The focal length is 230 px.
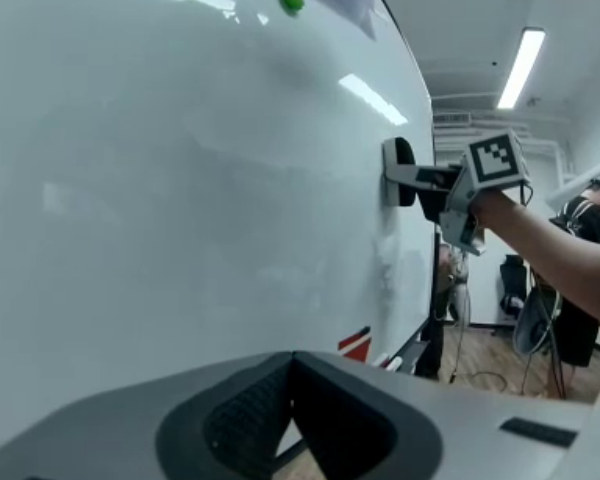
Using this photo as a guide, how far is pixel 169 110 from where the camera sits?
113 mm

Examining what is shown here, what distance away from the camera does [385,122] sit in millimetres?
383

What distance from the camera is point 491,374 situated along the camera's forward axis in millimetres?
1687

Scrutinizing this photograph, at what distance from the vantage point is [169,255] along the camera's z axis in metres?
0.119

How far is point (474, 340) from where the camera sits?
106.58 inches

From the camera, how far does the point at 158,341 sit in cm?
11.2

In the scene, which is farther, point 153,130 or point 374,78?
point 374,78

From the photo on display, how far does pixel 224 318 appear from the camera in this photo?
14.7 cm

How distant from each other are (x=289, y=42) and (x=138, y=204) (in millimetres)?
205

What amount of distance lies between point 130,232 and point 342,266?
0.702 feet

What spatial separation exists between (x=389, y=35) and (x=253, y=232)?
65.1 cm

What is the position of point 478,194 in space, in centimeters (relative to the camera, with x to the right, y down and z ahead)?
(23.9, -6.0, 27.1)

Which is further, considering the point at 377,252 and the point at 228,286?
the point at 377,252

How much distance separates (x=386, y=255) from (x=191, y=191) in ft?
1.087

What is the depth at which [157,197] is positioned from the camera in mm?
112

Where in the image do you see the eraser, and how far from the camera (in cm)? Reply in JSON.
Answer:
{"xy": [403, 152], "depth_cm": 35.2}

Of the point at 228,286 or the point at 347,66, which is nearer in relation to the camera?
the point at 228,286

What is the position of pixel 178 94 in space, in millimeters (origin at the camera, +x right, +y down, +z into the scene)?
(-71, -86, 116)
